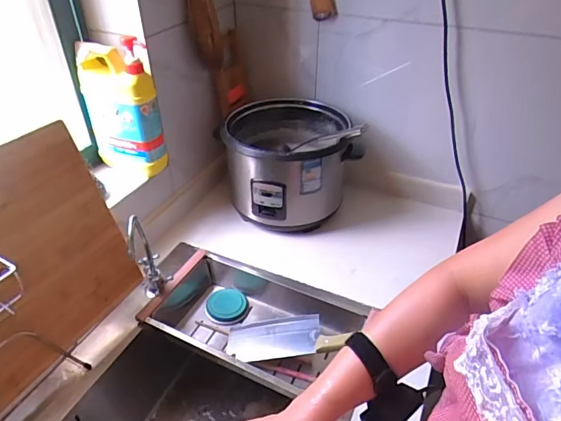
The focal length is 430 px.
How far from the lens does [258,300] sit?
0.858 meters

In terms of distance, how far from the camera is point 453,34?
0.798 m

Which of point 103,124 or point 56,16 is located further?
point 103,124

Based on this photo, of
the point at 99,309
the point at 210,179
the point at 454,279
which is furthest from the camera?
the point at 210,179

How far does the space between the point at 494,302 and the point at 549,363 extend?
105 millimetres

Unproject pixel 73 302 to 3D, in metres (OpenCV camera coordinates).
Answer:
(-0.315, 0.140, 0.652)

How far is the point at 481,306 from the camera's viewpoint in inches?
16.67

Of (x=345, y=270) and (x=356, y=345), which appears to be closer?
(x=356, y=345)

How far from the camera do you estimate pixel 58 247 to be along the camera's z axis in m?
0.623

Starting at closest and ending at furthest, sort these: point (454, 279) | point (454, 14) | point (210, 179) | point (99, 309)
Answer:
point (454, 279)
point (99, 309)
point (454, 14)
point (210, 179)

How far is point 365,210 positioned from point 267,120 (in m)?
0.320

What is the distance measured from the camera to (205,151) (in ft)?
3.877

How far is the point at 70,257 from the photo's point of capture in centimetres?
64.2

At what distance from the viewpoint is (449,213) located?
39.14 inches

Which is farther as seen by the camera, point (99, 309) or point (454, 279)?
point (99, 309)

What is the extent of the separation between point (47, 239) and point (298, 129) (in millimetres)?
617

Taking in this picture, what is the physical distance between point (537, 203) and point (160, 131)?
83.2 cm

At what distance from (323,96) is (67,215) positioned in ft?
2.254

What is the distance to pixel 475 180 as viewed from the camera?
3.140 ft

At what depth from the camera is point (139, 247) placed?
78.7 cm

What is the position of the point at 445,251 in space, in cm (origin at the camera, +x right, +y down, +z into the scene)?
(33.8, 8.3, 87.6)

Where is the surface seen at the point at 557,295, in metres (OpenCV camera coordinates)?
(0.145, 0.045, 0.223)

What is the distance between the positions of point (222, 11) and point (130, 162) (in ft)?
1.323
